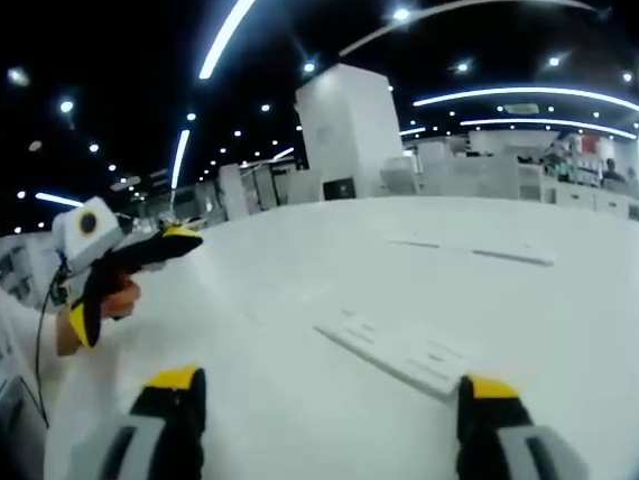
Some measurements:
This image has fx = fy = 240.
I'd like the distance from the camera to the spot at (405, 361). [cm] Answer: about 12.8cm
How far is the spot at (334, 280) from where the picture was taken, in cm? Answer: about 27.5cm
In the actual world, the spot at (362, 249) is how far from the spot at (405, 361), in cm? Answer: about 25.6cm
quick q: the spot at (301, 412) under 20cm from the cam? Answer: yes
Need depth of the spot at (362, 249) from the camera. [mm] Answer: about 375mm
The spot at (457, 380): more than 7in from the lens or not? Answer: no
